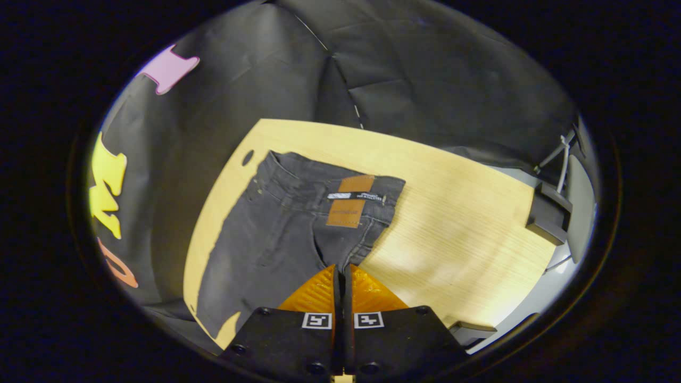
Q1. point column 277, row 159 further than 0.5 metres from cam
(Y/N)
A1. N

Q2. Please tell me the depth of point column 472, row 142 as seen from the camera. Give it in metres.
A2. 0.641

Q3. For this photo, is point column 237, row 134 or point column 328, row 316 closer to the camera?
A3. point column 328, row 316

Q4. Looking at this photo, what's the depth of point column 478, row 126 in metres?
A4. 0.539

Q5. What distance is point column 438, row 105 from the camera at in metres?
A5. 0.571

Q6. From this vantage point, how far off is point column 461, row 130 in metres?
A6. 0.620

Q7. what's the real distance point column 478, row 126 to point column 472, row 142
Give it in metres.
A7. 0.119

